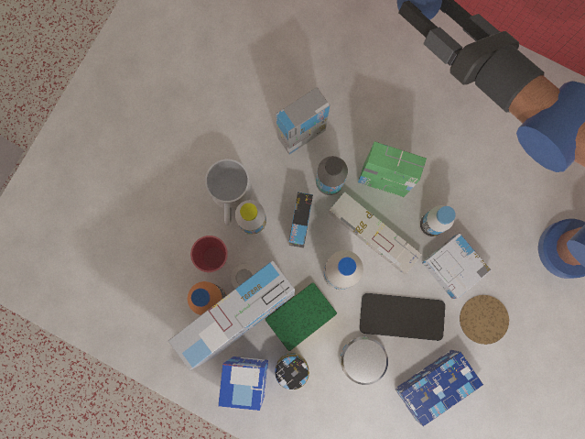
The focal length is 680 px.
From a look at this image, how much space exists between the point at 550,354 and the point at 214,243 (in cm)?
65.4

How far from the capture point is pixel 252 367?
3.501 ft

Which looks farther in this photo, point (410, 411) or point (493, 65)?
point (410, 411)

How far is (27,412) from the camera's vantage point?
2.026 m

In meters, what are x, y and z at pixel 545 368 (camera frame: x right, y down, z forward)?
(0.466, 0.275, 1.260)

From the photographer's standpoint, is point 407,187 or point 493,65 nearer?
point 493,65

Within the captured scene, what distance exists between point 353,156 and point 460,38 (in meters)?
0.320

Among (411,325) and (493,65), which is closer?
(493,65)

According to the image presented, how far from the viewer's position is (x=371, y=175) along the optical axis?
1218 millimetres

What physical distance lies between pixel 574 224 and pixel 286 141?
0.554 meters

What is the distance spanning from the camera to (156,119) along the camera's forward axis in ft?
4.355

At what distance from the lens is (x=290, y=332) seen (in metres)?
1.241

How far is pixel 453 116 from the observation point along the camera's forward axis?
132.8 centimetres

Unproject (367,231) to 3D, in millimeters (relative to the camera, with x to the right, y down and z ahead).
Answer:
(139, 22, 1260)

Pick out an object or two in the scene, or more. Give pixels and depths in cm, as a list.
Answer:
- sponge (300, 316): 124.5 cm
- box (374, 233): 125.9 cm
- bottle (204, 296): 111.1 cm

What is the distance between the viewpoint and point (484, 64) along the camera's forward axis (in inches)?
37.13

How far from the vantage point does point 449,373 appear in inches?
46.64

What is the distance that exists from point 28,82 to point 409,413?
1.616m
